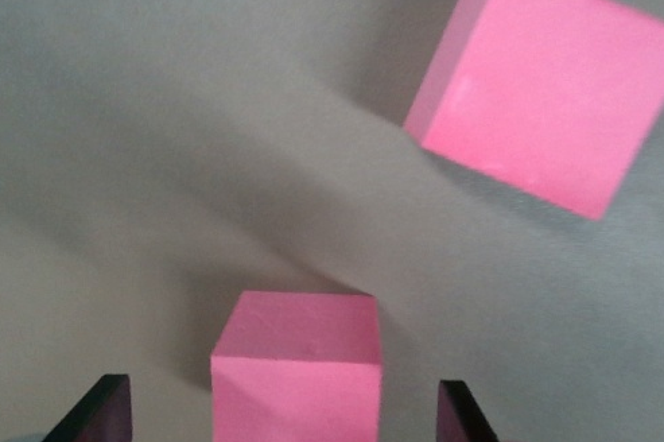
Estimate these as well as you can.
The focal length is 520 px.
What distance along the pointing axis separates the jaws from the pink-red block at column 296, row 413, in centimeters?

1.7 cm

